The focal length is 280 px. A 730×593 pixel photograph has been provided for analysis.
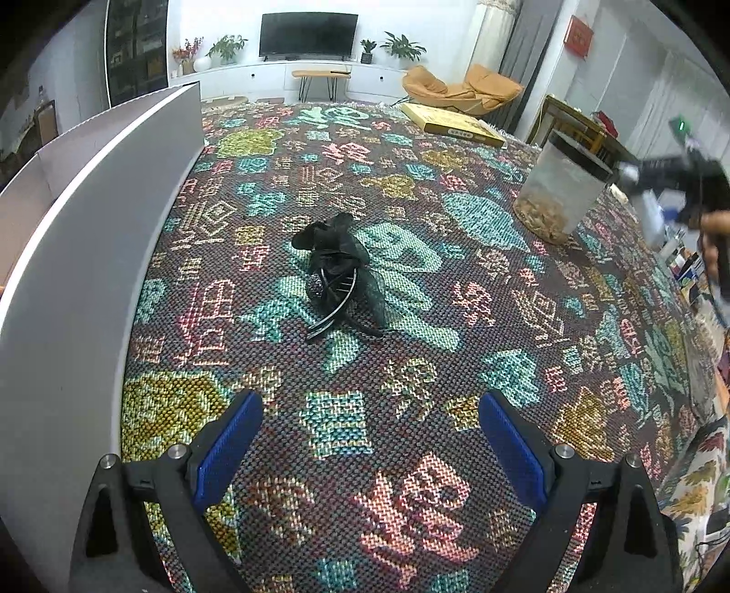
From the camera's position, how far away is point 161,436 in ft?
0.390

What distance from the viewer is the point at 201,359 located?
0.151 metres

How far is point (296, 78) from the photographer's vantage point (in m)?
1.926

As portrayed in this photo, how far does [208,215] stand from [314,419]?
8.15 inches

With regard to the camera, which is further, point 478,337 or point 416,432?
point 478,337

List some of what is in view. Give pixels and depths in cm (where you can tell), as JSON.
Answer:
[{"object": "yellow flat box", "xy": [451, 123], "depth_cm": 44.3}, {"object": "black lid", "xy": [581, 155], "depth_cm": 20.0}, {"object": "white box wall", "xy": [105, 214]}, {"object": "hair clip", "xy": [337, 273], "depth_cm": 17.1}]

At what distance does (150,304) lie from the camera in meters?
0.163

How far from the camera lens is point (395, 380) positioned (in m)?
0.166

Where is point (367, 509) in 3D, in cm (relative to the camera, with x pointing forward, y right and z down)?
(12.1, -0.1, 10.1)

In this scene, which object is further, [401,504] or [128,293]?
[128,293]

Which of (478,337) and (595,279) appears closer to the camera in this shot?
(478,337)

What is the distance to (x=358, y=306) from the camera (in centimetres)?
19.0

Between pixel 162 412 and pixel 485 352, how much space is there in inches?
8.60

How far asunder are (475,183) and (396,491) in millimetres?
370

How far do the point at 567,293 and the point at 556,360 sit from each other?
9.7 centimetres

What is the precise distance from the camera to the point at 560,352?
0.202m

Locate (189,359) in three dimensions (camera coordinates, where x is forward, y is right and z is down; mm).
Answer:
(149, -112, 28)

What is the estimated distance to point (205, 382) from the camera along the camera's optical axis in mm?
144
